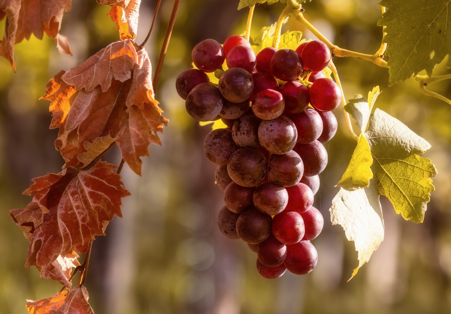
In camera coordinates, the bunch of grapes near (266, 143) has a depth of 24 centimeters.
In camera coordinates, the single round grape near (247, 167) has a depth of 24 centimeters.
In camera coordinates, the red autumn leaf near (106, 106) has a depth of 26 centimeters.
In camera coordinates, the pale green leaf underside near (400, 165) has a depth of 27 centimeters.
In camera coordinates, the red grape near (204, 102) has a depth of 24 centimeters.
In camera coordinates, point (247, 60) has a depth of 25 centimeters.
